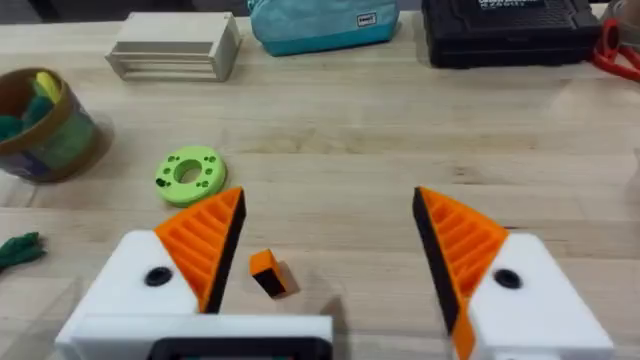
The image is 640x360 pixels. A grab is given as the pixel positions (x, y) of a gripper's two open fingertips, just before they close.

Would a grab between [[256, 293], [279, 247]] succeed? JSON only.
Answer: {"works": true}

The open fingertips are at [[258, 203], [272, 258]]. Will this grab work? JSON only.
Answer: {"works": false, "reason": "finger_hits_object"}

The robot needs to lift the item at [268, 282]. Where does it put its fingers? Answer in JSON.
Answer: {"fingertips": [[244, 278], [285, 261]]}

